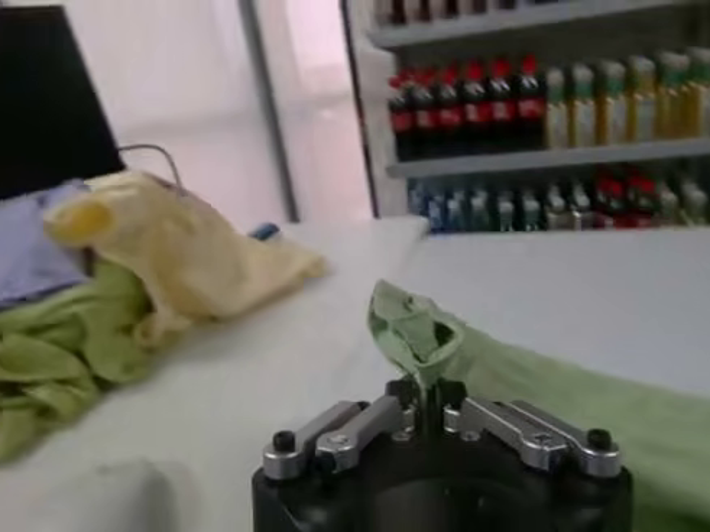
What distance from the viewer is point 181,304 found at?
51.0cm

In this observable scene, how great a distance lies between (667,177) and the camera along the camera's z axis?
1.318m

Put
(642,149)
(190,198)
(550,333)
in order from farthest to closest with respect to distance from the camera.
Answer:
(642,149) > (190,198) > (550,333)

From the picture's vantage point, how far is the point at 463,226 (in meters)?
1.372

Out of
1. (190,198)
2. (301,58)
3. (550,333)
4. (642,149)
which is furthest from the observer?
(301,58)

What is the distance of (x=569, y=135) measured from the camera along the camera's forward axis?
1.216 meters

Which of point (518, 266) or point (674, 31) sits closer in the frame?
point (518, 266)

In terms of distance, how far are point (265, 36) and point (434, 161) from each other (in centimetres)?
104.5

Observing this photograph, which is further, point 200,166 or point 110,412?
point 200,166

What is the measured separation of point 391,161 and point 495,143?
11.84 inches

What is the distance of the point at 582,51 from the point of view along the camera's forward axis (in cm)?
135.7

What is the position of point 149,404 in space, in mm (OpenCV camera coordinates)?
(-168, 114, 407)

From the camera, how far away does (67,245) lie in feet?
1.484

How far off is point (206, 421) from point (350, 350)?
0.127 m

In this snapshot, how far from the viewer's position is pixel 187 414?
1.253 ft

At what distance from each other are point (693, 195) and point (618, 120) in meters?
0.291

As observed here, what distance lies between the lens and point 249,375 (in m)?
0.412

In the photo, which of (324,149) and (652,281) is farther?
(324,149)

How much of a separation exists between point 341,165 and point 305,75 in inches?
15.27

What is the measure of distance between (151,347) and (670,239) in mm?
564

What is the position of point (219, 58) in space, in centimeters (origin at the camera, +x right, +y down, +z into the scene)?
(-53.1, -81.7, 193.2)

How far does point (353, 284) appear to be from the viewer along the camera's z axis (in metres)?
0.540

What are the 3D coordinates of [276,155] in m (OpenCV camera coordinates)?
(-0.331, -0.475, 2.090)
